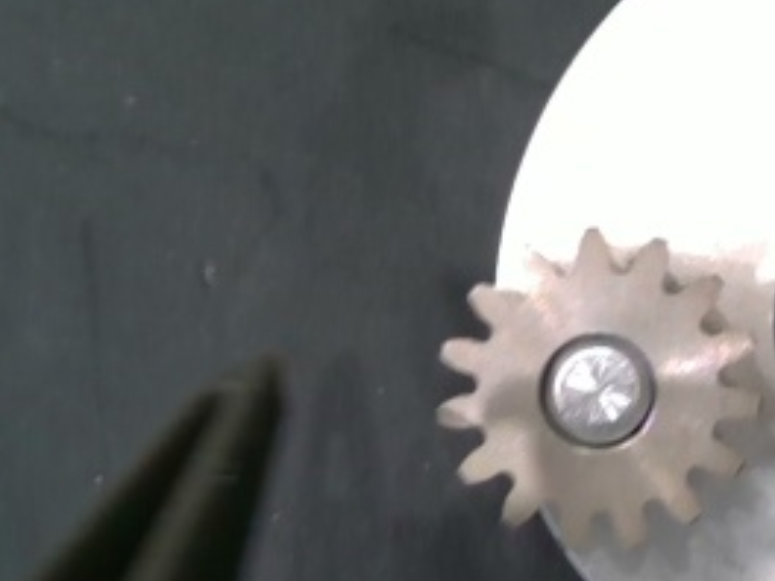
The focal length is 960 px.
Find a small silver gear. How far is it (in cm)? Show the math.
Location: (597, 406)
Edge pixels: (461, 464), (732, 331)
Span in the image = sqrt((732 - 461)**2 + (464 - 331)**2) = 302 px
Physical span ~ 3.7 cm
Distance from the camera = focal length * physical span / span in the image = 960 * 3.7 / 302 = 11.8 cm
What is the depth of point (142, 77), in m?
0.157
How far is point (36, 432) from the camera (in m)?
0.165
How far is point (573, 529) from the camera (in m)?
0.119
